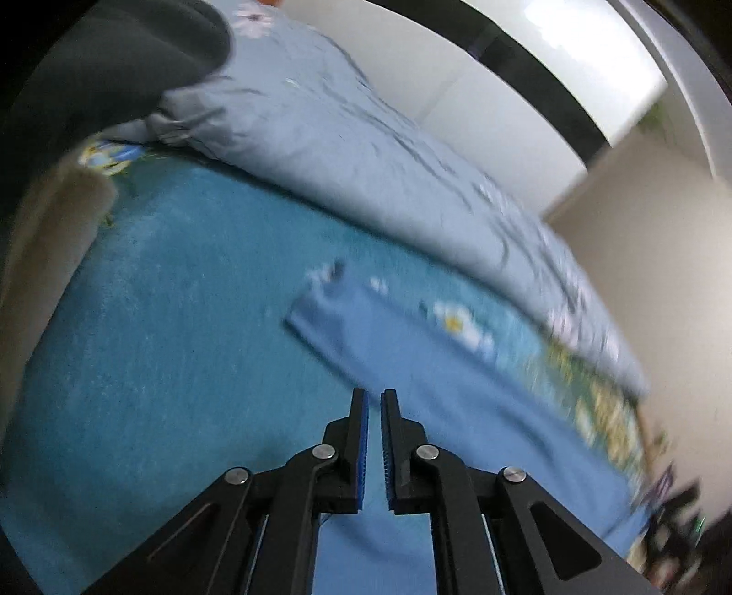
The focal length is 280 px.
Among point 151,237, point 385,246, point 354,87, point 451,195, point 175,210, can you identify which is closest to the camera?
point 151,237

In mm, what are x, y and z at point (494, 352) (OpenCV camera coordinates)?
(155, 38, 325)

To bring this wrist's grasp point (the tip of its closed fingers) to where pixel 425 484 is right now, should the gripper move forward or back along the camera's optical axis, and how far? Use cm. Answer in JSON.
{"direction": "back", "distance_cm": 6.5}

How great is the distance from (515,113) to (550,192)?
587 mm

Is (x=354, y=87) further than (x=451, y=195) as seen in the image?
Yes

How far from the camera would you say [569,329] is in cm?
45.1

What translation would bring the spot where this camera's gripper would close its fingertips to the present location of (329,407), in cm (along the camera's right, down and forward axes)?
(-2.8, 2.4, 5.3)

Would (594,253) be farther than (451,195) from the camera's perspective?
Yes

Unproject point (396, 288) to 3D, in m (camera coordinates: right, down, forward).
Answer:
(0.028, -0.036, 0.300)

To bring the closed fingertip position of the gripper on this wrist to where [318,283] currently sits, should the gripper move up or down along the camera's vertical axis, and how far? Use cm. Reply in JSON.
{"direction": "up", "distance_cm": 6.8}

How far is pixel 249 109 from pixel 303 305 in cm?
25.6

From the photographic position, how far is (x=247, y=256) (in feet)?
0.719

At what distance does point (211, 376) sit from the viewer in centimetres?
15.2

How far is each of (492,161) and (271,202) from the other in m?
1.597

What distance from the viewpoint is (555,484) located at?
0.779 feet

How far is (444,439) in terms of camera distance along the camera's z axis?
0.213 metres

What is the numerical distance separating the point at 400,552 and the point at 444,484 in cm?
14.0

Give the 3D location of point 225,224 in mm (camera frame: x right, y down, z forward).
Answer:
(-135, -91, 225)

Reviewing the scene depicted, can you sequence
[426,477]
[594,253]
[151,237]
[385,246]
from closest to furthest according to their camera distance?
[426,477]
[151,237]
[385,246]
[594,253]

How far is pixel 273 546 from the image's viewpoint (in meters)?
0.038

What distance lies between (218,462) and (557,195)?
206.9cm

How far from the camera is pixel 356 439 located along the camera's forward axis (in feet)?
0.266

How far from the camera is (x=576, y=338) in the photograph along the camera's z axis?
45.8 centimetres

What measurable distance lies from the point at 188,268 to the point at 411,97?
5.079 feet

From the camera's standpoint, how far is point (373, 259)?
308 mm

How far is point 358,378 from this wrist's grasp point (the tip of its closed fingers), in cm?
8.0

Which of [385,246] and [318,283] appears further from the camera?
[385,246]
